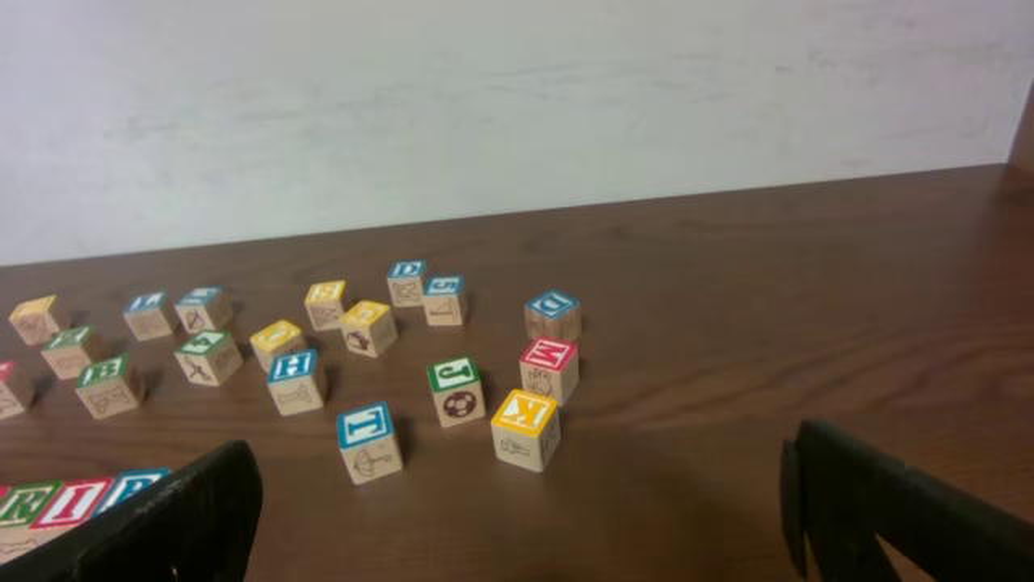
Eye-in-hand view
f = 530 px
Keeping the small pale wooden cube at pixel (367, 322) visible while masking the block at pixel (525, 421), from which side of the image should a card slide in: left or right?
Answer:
right
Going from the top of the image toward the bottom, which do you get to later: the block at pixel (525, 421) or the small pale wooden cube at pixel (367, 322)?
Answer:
the block
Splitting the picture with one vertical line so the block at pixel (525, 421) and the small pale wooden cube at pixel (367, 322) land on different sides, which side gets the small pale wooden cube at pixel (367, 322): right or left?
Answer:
left
